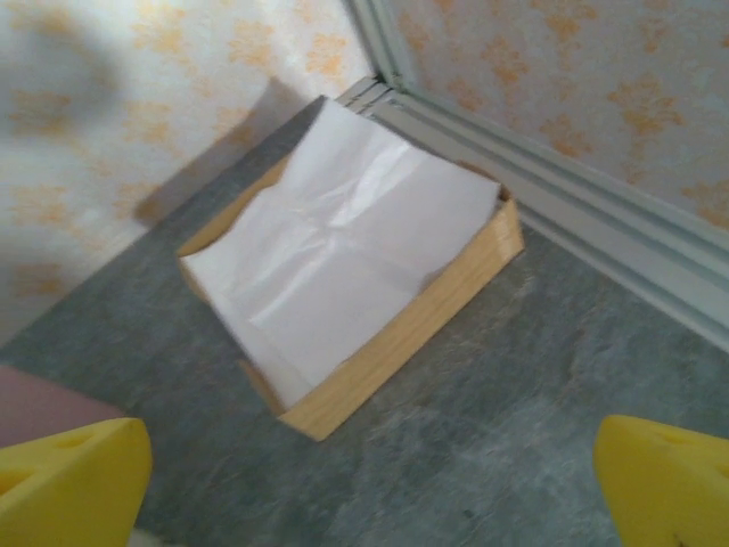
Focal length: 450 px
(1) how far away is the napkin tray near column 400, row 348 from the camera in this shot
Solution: Around 30.0 centimeters.
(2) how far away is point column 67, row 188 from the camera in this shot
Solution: Around 47.3 centimeters.
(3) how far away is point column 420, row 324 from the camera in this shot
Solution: Around 29.9 centimeters.
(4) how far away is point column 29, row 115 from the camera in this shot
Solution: Around 42.2 centimeters.
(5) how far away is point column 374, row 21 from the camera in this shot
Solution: Around 52.2 centimeters.
